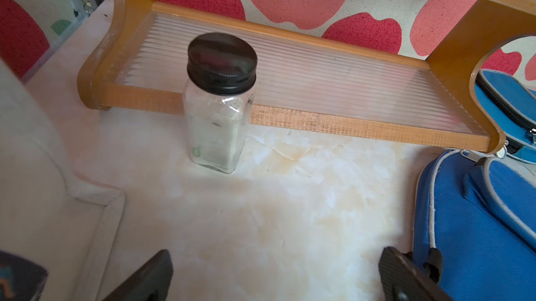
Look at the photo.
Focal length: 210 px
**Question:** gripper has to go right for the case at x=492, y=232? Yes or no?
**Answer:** yes

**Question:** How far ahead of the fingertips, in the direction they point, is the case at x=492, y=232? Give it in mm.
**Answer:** About 64 mm, forward only.

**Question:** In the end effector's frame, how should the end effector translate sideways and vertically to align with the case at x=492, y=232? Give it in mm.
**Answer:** It's 191 mm to the right and 58 mm down.

